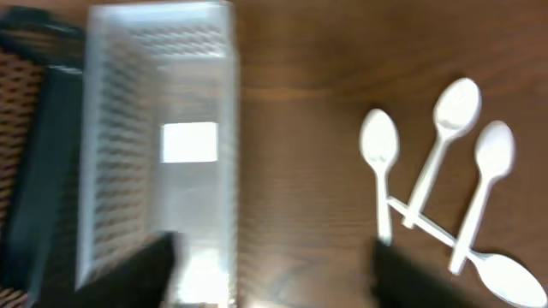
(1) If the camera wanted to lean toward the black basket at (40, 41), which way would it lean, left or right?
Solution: Left.
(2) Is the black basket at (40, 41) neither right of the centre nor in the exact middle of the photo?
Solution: Yes.
